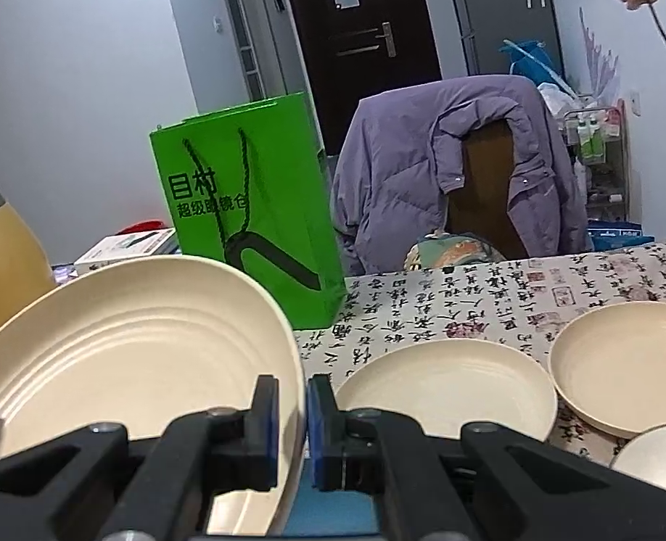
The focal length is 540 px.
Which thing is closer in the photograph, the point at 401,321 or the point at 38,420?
the point at 38,420

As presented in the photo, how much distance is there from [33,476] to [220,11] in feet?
11.961

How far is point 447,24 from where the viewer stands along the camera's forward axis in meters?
4.369

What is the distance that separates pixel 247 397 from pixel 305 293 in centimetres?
47.6

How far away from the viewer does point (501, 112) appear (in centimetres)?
114.5

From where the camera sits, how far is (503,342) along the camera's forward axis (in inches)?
21.77

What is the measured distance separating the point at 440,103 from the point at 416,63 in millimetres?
3719

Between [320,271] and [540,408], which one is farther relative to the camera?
[320,271]

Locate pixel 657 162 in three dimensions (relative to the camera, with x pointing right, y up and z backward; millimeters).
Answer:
(1095, 354, -1548)

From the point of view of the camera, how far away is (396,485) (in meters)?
0.073

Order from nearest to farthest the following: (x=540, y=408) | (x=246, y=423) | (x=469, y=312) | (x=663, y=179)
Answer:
1. (x=246, y=423)
2. (x=540, y=408)
3. (x=469, y=312)
4. (x=663, y=179)

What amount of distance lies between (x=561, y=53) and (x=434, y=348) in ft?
9.151

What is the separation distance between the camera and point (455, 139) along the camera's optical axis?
120.7cm

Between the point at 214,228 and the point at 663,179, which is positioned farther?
the point at 663,179

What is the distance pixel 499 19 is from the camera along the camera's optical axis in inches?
107.10

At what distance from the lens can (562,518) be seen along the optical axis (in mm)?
60

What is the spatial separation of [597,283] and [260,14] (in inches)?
160.49

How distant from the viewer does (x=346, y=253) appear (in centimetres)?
138.8

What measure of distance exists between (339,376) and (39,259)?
375mm

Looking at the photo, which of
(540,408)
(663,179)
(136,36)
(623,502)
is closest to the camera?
(623,502)

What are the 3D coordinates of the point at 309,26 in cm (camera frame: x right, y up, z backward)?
(-18.9, 224.8, -462.4)

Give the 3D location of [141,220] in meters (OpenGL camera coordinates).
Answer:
(-1.153, 0.305, -3.119)

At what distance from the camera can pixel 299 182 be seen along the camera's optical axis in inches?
23.79
